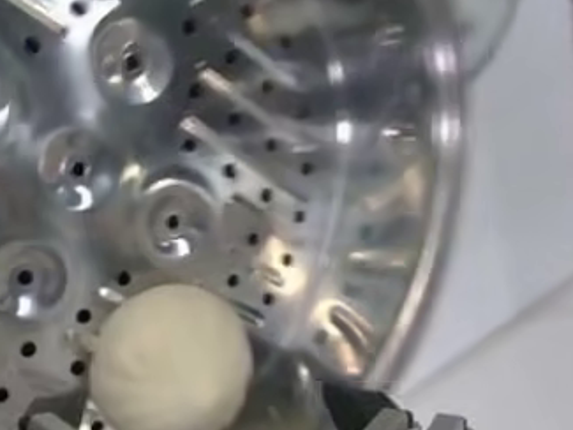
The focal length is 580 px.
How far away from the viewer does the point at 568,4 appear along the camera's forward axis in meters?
0.67

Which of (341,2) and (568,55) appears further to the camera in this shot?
(568,55)

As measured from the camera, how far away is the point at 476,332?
0.64 m

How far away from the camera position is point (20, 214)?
0.23m

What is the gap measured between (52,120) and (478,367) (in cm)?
51.1

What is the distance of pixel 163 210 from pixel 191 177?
0.83 inches

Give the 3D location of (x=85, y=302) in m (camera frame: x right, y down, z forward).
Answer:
(-0.090, 0.039, 0.248)

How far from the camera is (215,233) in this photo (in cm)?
28.3

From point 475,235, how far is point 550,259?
0.13 meters

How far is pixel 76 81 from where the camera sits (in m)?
0.24

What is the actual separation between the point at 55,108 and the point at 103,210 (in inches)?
1.89

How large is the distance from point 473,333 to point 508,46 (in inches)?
11.24

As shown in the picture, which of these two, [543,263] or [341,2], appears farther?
[543,263]

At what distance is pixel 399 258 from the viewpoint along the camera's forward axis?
0.28 metres

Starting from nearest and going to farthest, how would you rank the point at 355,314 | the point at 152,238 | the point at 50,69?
the point at 50,69, the point at 152,238, the point at 355,314

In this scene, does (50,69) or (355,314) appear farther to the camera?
(355,314)

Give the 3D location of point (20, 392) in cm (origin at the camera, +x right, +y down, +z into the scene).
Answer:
(-11.6, 7.7, 23.3)

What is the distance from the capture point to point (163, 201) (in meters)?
0.27

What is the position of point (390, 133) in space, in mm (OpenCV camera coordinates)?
(47, -38, 289)

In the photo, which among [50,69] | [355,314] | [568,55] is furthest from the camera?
[568,55]

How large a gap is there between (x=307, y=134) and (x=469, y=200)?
0.35m

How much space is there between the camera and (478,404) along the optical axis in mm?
564

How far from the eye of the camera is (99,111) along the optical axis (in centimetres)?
24.5
